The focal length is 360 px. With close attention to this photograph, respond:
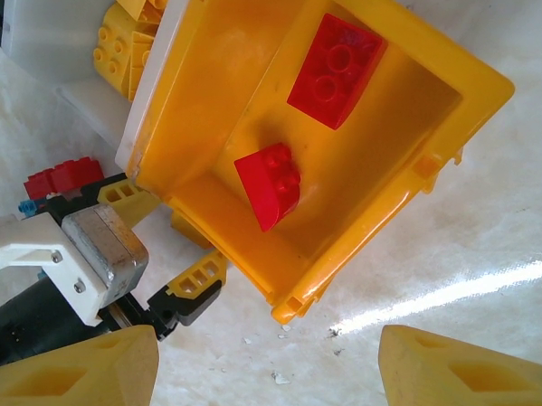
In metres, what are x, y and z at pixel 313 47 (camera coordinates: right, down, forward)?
(0.022, -0.079, 0.181)

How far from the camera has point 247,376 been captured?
327 mm

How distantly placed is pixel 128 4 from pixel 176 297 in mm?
184

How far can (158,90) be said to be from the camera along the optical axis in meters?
0.166

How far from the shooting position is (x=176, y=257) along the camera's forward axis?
1.061 feet

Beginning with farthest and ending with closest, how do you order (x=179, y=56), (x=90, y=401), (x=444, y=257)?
(x=444, y=257) > (x=179, y=56) > (x=90, y=401)

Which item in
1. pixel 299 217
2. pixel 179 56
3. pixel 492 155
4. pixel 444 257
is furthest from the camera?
pixel 299 217

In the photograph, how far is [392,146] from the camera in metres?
0.200

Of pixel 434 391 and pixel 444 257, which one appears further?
pixel 444 257

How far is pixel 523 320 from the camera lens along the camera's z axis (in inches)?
7.75

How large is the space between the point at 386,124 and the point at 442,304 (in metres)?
0.115

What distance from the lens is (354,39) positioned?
173 millimetres

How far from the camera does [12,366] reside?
6.8 cm

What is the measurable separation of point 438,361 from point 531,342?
17.7cm

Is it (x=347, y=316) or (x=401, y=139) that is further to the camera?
(x=347, y=316)

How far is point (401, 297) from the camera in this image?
0.751 ft

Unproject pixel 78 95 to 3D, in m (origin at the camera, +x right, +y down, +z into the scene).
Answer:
(-0.136, -0.076, 0.248)

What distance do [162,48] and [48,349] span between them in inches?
7.29

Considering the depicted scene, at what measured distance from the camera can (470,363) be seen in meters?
0.070

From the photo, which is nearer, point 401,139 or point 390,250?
point 401,139

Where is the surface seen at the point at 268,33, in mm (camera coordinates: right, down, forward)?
(-2, -92, 192)

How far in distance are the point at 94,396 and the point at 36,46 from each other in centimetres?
23.5

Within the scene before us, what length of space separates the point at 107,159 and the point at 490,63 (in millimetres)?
304
